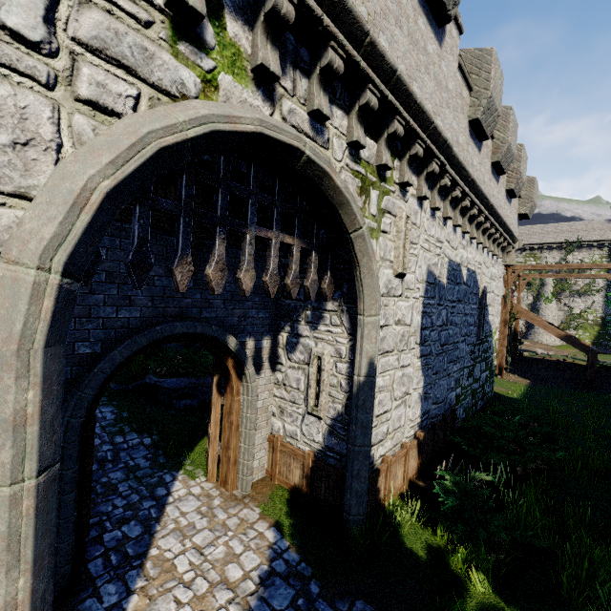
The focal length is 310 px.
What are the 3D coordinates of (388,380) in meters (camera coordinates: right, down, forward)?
(1.86, 1.68, 6.86)

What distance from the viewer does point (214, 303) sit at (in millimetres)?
6301

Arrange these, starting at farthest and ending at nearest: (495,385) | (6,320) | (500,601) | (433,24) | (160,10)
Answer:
(495,385), (433,24), (500,601), (160,10), (6,320)

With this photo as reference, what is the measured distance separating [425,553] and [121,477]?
6785 mm

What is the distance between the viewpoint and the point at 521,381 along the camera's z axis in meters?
20.5

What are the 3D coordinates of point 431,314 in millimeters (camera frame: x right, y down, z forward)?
(3630, 260, 8766)

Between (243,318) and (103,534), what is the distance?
15.4 feet

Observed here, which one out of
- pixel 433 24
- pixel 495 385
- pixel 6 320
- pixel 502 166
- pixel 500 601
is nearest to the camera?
pixel 6 320

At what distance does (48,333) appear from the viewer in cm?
220

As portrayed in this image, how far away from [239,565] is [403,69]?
8.97 meters

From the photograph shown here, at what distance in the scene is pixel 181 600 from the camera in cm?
449

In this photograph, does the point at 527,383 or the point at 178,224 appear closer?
the point at 178,224

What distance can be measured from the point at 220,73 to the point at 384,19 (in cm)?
326

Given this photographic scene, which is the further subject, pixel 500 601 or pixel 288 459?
pixel 288 459

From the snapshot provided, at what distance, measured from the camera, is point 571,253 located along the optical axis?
133ft

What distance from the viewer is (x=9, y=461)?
2078 millimetres

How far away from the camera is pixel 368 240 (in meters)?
5.37

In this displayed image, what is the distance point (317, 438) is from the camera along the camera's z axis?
6.76 m

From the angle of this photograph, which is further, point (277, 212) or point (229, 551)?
point (229, 551)

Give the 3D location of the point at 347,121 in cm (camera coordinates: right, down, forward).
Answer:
(70, -304, 506)

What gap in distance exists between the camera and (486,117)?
8.52 meters

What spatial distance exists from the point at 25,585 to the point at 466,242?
12.4 m

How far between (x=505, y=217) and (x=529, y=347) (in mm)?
30505
